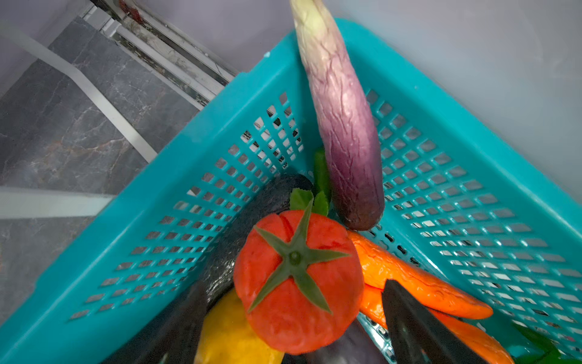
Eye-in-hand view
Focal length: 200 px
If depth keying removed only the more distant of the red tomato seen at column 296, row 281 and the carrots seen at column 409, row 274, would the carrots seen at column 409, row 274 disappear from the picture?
yes
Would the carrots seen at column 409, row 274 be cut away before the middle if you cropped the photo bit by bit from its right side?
yes
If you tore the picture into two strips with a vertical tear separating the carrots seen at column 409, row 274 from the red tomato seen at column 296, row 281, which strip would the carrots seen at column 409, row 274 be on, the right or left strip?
right
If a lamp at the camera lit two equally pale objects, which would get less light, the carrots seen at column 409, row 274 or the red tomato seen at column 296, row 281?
the carrots
